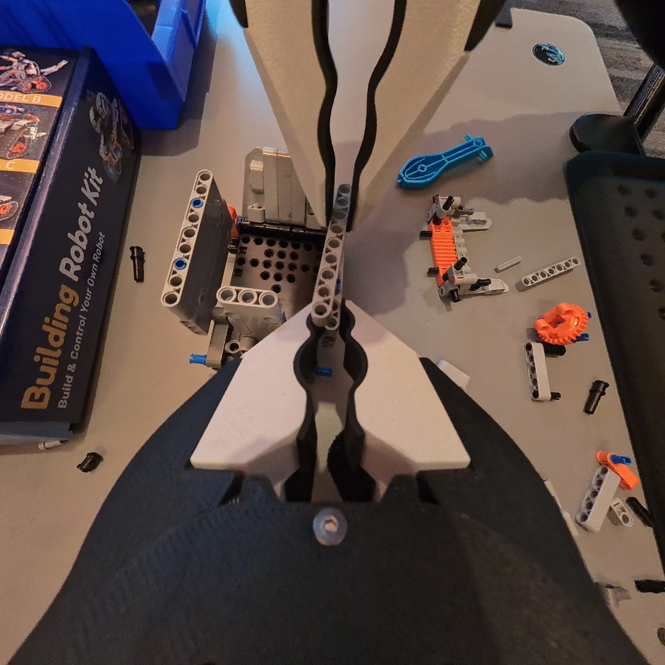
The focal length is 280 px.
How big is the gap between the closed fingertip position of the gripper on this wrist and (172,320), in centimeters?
11.1

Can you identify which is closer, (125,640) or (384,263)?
(125,640)

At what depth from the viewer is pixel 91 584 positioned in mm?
46

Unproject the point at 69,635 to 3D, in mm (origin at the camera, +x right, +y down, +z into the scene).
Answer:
(-36, 42, 38)

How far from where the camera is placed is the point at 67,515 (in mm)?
148

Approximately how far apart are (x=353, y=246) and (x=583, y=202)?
7.82 inches

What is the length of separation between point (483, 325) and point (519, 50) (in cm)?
33.0

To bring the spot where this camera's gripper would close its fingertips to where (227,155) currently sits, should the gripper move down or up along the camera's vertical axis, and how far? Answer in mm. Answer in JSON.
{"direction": "up", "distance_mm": 129}

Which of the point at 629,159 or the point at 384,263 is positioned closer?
the point at 384,263

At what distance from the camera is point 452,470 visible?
0.062 m

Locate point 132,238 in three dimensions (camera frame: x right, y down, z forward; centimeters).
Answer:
(-14.2, -6.7, 19.9)

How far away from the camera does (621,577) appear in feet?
0.524

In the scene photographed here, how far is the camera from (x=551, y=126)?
26.9 cm

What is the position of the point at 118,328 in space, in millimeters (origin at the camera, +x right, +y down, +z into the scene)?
(-137, -3, 179)

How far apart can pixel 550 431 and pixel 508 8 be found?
455mm

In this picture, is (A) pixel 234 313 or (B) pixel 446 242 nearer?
(A) pixel 234 313

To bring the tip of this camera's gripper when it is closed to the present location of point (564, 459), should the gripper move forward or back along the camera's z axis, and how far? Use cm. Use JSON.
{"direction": "forward", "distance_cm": 2.6}

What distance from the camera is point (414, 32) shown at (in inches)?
2.91

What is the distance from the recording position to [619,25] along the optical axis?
164.0 cm

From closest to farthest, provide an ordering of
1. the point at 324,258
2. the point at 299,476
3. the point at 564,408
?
the point at 324,258 < the point at 299,476 < the point at 564,408

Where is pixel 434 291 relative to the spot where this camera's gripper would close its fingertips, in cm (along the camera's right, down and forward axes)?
(7.5, -1.5, 5.4)

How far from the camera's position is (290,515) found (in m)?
0.051

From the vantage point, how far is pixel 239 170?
22.4 cm

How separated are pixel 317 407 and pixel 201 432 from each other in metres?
0.110

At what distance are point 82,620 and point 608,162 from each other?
376mm

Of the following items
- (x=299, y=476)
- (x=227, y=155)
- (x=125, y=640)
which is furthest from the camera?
(x=227, y=155)

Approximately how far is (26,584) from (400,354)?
21.4 centimetres
